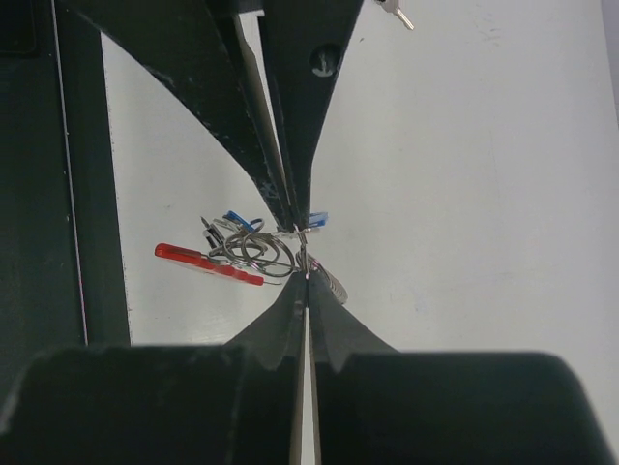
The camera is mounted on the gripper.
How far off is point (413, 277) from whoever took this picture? 43 cm
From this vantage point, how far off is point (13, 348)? 30 cm
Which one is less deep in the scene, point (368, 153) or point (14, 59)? point (14, 59)
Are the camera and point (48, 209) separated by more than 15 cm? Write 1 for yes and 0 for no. 1
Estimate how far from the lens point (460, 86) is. 47 cm
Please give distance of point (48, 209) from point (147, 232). 8 cm
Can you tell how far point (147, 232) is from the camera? 34 cm
